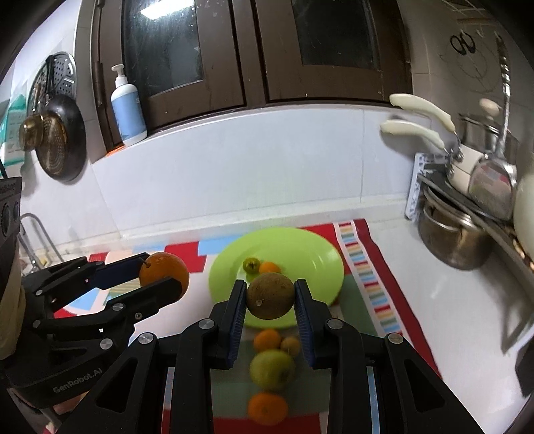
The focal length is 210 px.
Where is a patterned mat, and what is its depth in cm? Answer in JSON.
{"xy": [367, 277], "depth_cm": 30.9}
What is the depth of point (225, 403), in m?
0.174
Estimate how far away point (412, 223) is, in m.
0.407
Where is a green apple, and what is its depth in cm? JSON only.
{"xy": [272, 368], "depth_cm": 17.5}
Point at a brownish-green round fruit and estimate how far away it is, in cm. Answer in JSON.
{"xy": [271, 295], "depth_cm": 10.3}
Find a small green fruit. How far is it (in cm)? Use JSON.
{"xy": [251, 264], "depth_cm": 33.3}
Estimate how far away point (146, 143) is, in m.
0.322
